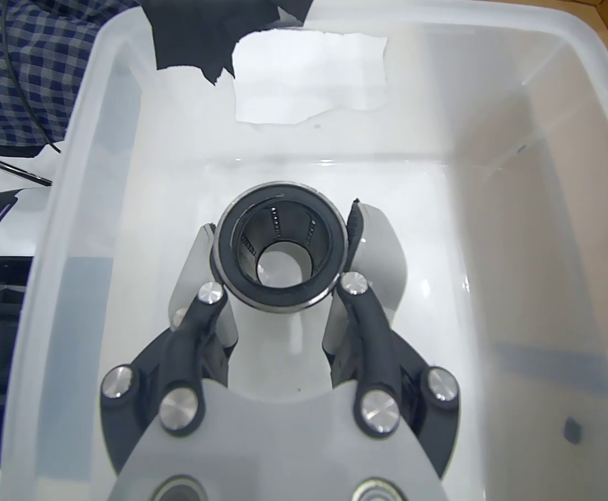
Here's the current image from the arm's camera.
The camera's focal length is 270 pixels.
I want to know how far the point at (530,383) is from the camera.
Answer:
12.6 cm
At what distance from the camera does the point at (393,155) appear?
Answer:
18.2 cm
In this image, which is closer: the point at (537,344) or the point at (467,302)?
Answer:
The point at (537,344)
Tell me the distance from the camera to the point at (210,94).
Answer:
12.5 cm
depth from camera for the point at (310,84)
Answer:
12.2 cm
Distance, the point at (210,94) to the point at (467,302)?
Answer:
19.0 cm
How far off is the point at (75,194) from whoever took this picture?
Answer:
7.5 cm
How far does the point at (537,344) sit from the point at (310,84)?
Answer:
16.2 cm
